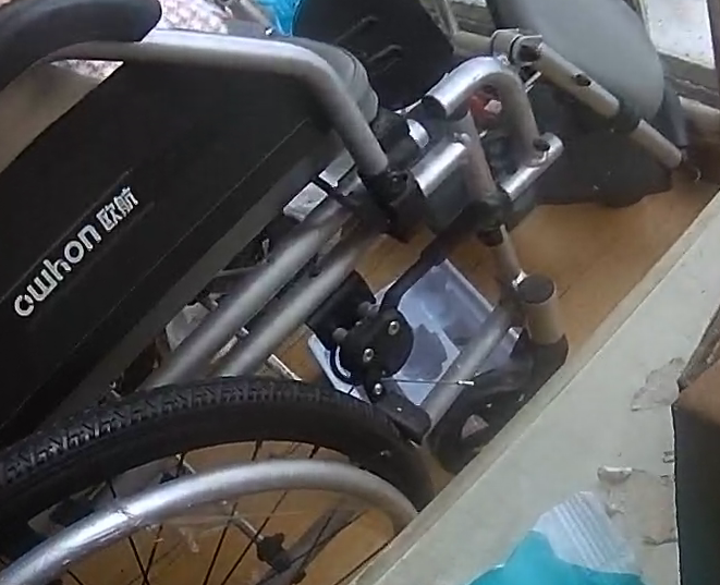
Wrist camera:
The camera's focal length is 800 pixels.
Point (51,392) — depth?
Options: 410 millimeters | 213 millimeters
410 millimeters
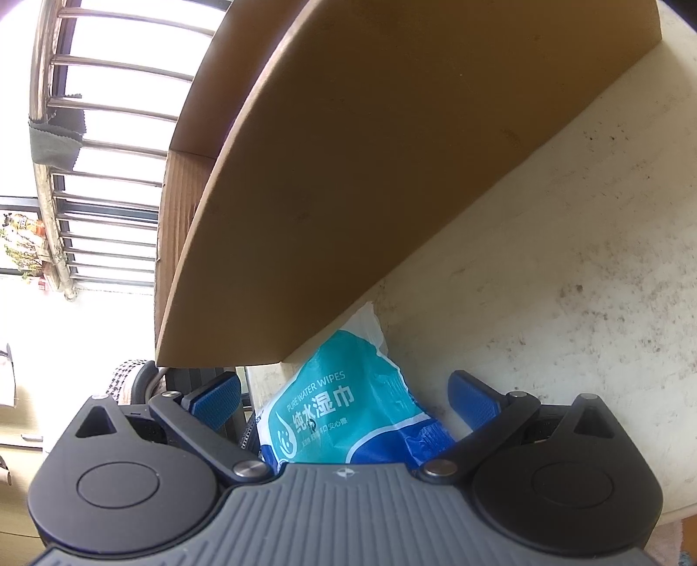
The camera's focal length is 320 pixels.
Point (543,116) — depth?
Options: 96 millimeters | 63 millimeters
96 millimeters
